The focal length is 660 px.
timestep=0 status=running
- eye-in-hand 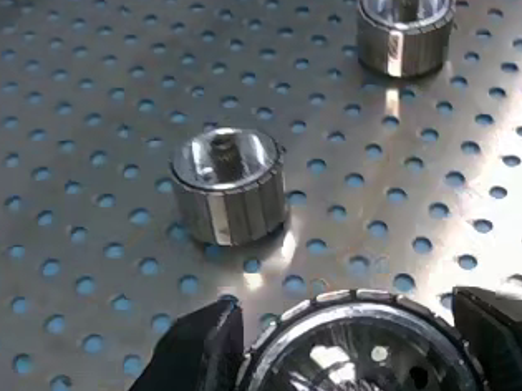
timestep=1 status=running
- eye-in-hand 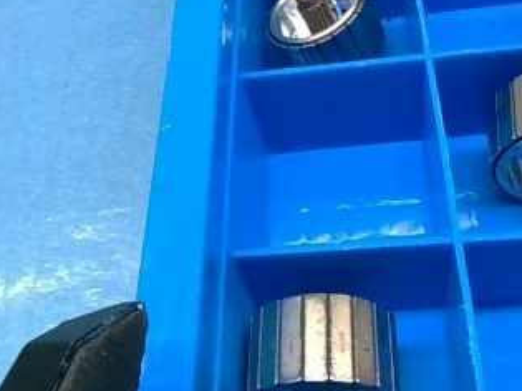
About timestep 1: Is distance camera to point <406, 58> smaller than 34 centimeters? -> yes
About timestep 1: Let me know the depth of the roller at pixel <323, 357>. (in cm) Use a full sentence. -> The distance between the lens and the roller at pixel <323, 357> is 13.5 centimeters.
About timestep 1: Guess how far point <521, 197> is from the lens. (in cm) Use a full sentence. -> Measured from the camera, point <521, 197> is 17.3 centimeters away.
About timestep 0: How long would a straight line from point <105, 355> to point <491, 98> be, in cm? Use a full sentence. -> The distance from point <105, 355> to point <491, 98> is 17.1 centimeters.
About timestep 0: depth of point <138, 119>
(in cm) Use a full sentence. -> From the lens, point <138, 119> is about 27.0 centimeters away.
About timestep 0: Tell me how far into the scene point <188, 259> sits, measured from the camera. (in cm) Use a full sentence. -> The distance between the lens and point <188, 259> is 22.6 centimeters.
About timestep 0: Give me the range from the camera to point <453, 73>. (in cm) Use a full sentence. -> Seen from the camera, point <453, 73> lies at a depth of 26.3 centimeters.
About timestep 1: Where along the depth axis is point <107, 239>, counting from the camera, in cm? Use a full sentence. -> Point <107, 239> is at a depth of 20.9 centimeters.
